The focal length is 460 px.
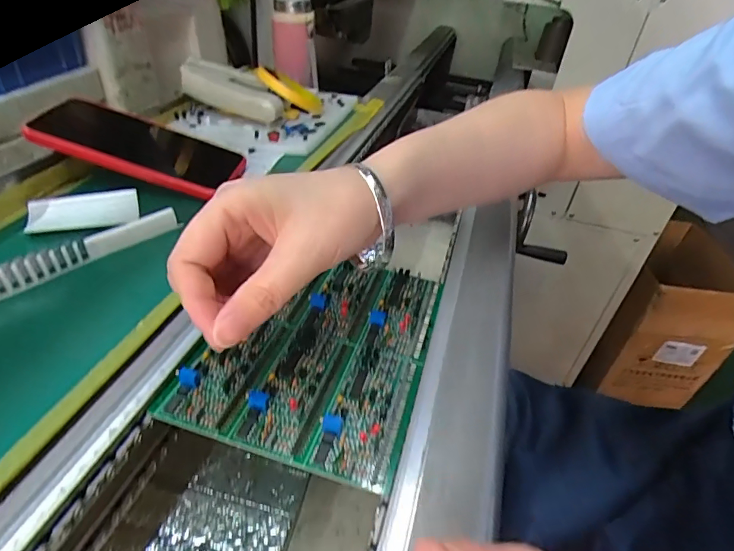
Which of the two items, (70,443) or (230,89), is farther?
(230,89)

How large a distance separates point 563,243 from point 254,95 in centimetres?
68.4

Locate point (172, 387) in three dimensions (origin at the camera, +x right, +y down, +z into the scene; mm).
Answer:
(-103, 59, 241)

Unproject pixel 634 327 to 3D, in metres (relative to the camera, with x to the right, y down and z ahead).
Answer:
(0.610, 0.118, 1.039)

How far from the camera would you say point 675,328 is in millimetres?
1042

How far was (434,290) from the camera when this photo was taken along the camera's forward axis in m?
0.331

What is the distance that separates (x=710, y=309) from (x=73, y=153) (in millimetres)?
1206

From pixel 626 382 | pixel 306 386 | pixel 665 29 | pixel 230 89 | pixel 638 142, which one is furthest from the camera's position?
pixel 626 382

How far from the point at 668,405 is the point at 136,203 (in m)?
1.339

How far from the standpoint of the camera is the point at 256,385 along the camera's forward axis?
249 mm

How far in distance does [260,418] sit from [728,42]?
12.31 inches

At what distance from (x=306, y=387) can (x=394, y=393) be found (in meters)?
0.049

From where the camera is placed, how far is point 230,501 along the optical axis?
0.294 m

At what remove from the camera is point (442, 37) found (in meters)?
1.074

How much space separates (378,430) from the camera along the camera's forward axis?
23.5 centimetres

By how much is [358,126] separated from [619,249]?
64.6 cm

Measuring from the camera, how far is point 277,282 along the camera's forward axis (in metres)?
0.196

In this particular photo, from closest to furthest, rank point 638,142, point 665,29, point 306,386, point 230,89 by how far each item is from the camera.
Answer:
1. point 306,386
2. point 638,142
3. point 230,89
4. point 665,29

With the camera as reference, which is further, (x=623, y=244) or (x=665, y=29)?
(x=623, y=244)

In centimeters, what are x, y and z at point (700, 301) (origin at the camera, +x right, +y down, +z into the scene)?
(73.5, 5.8, 100.5)

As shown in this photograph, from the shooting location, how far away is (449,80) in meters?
1.048

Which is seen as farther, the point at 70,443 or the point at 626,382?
the point at 626,382

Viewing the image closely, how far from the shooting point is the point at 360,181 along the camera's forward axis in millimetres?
224
